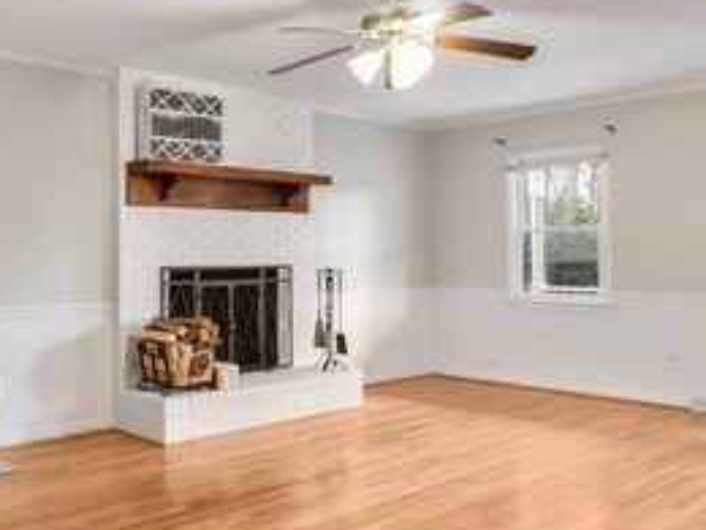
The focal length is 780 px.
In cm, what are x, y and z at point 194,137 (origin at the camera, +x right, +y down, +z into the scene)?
(-117, -92, 548)

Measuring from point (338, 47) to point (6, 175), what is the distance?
218 cm

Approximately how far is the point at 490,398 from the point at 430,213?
2.06 metres

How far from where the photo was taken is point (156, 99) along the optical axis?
524 cm

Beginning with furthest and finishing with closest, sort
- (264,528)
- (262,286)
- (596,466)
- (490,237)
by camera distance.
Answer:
(490,237) → (262,286) → (596,466) → (264,528)

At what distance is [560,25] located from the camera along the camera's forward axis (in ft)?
15.0

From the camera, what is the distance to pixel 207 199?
18.5 ft

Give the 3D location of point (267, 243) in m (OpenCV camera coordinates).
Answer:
(-0.71, -0.17, 6.07)

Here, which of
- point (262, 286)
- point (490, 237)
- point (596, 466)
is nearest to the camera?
point (596, 466)

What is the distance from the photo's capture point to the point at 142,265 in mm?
5215

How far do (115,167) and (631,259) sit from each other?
165 inches

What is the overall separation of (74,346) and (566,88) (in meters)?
4.17

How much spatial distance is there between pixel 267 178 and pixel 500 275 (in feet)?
8.80

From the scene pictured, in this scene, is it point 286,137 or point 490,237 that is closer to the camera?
point 286,137

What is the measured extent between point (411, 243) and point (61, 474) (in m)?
4.48

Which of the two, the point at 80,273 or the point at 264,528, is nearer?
the point at 264,528

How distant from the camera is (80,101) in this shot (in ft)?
16.2

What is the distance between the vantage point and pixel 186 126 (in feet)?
17.8

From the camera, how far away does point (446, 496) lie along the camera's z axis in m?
3.95

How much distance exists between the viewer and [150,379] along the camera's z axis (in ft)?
16.6

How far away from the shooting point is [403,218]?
7.64 m

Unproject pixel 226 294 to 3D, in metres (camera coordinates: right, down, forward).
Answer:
(-0.98, 0.23, 5.79)
